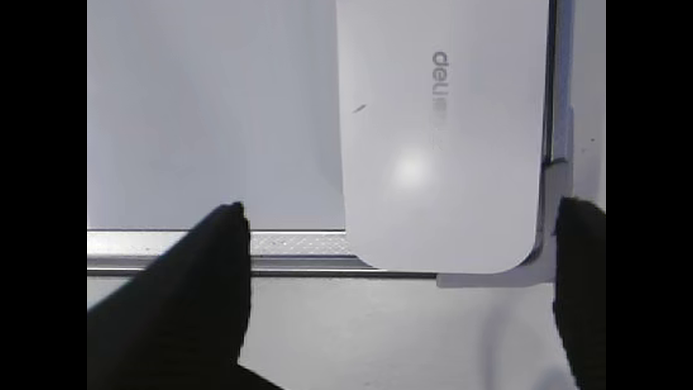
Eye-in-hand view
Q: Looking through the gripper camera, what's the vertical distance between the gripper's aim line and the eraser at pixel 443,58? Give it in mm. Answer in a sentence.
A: Offset is 12 mm up.
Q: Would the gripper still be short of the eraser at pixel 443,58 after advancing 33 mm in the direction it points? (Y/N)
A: Y
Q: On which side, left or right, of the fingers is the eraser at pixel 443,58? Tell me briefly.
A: The eraser at pixel 443,58? right.
